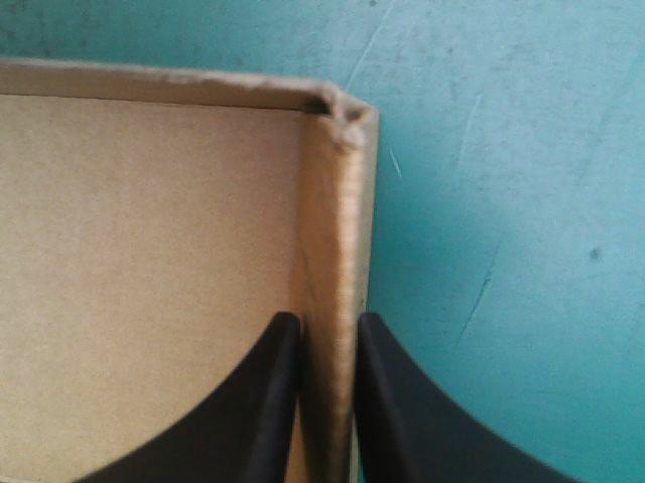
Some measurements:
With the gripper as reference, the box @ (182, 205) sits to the left.
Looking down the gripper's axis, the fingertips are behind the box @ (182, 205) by 7.8 cm.
